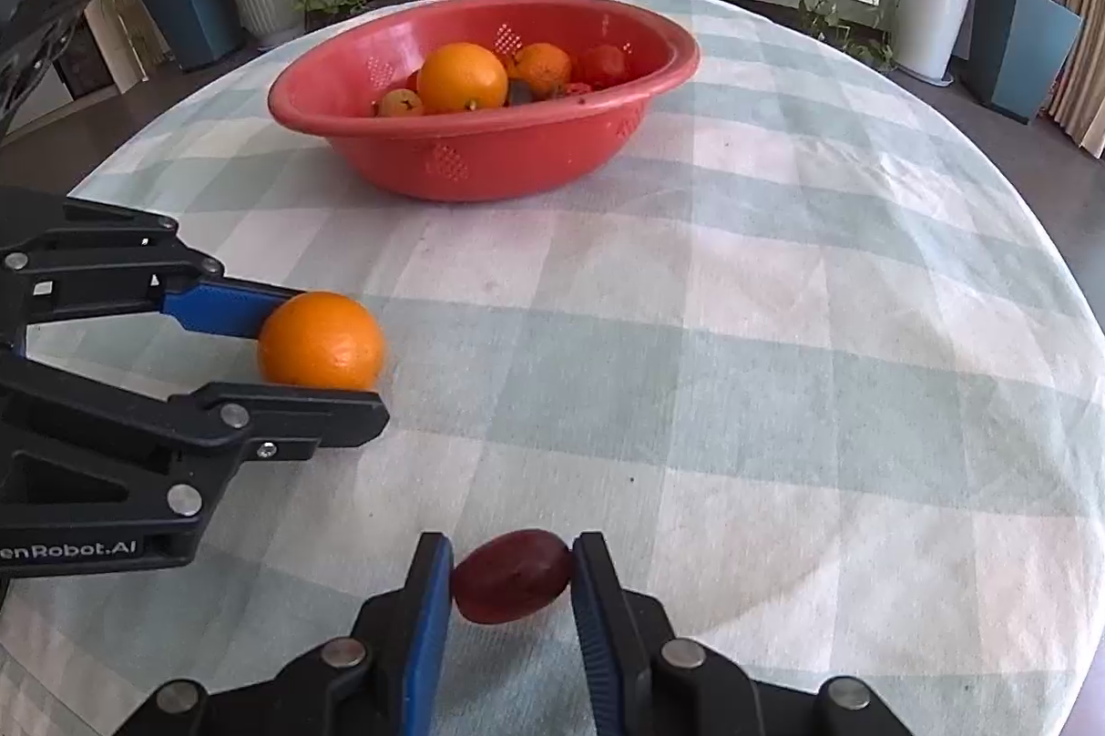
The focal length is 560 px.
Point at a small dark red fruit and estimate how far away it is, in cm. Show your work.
Pixel: (518, 571)
Edge pixels: (493, 539), (530, 614)
Apparent size = √((530 - 493)² + (614 - 539)²) = 84 px
Real size ≈ 1.8 cm
Distance = focal length × real size / apparent size = 560 × 1.8 / 84 = 12.0 cm
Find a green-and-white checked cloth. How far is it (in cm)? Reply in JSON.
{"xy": [792, 349], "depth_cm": 17.0}
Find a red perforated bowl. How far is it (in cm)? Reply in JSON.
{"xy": [549, 143], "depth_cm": 18.6}
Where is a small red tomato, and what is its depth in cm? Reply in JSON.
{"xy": [599, 66], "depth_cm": 23.2}
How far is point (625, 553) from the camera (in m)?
0.141
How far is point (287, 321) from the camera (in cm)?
14.4
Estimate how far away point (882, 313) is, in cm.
17.3
